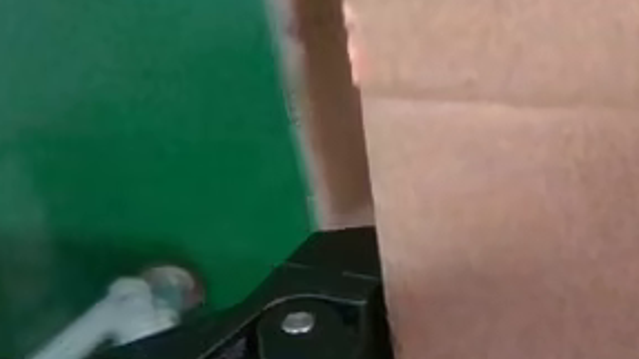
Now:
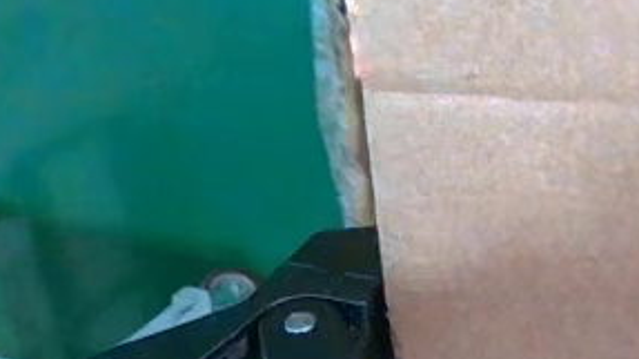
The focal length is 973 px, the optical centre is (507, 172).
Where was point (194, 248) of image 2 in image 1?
[126, 245]
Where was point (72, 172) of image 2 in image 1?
[0, 179]
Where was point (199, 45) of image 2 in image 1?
[122, 45]
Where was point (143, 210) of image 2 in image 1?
[74, 212]
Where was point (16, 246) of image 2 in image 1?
out of view
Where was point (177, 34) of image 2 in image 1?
[100, 35]
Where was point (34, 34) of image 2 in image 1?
out of view
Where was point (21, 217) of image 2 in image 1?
out of view
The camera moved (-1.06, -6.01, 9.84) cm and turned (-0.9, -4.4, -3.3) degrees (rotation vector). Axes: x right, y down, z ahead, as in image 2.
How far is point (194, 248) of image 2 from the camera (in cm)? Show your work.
Match in image 1: (126, 245)
Lens distortion: small
With the camera's turn undone = (126, 245) rotated by (0.9, 4.4, 3.3) degrees = (207, 209)
Parallax in y = 209 − 248 = -39 px
Pixels from centre = 209 − 172 = 37 px
Depth = (focal length × move down − pixels from centre × move ahead) ÷ parallax = (973 × (-6.01) − 37 × 9.84) ÷ (-39) = (-5847.73 − 364.08) ÷ (-39) = -6211.81 ÷ (-39) = 159.3 cm
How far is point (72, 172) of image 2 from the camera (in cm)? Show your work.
Match in image 1: (0, 179)
Lens distortion: small
With the camera's turn undone = (0, 179) rotated by (0.9, 4.4, 3.3) degrees = (92, 138)
Parallax in y = 138 − 172 = -34 px
Pixels from centre = 138 − 172 = -34 px
Depth = (focal length × move down − pixels from centre × move ahead) ÷ parallax = (973 × (-6.01) − (-34) × 9.84) ÷ (-34) = (-5847.73 − (-334.56)) ÷ (-34) = -5513.17 ÷ (-34) = 162.2 cm
